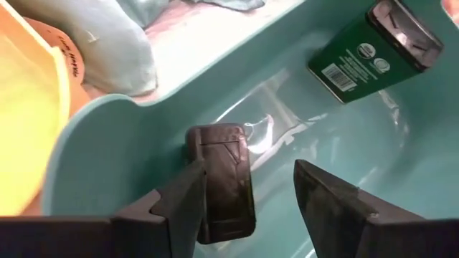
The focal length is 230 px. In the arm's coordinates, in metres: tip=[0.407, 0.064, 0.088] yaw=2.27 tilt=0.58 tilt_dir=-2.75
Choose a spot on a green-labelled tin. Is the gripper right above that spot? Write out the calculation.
Green-labelled tin: pixel (384, 49)
Where the gripper would land: (243, 172)
Gap right in the image ~ 0.102 m
Gap up in the image ~ 0.085 m
Image right, in the arm's axes = (cos(yaw), sin(yaw)) = (cos(2.27), sin(2.27)) = (-0.644, 0.765)
Image up, in the arm's axes = (-sin(yaw), cos(yaw)) = (-0.765, -0.644)
Move = gap right * image right + gap up * image up = 0.102 * (-0.644, 0.765) + 0.085 * (-0.765, -0.644) = (-0.131, 0.023) m
Target = tip + move = (0.407, 0.064) + (-0.131, 0.023) = (0.276, 0.087) m
Length of the move = sqrt((-0.131)**2 + 0.023**2) = 0.133 m
Lined up (within 0.02 m)? 0.133 >= 0.02, so no
